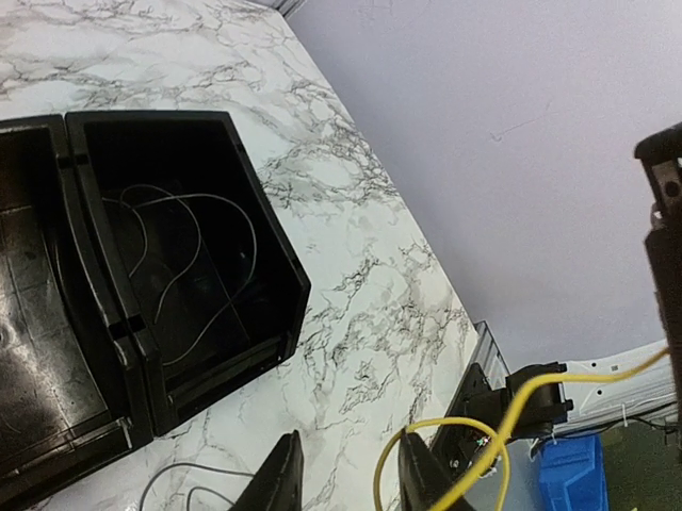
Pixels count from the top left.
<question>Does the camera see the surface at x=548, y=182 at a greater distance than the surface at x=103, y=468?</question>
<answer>Yes</answer>
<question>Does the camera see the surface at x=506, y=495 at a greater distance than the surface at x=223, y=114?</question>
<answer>Yes</answer>
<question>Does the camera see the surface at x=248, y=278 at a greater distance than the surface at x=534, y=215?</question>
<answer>No</answer>
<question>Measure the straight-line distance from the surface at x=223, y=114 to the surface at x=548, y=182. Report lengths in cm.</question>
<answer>About 48.2 cm</answer>
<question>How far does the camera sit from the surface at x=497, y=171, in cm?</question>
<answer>About 53.1 cm</answer>
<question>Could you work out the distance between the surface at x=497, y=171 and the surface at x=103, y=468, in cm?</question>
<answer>About 59.9 cm</answer>
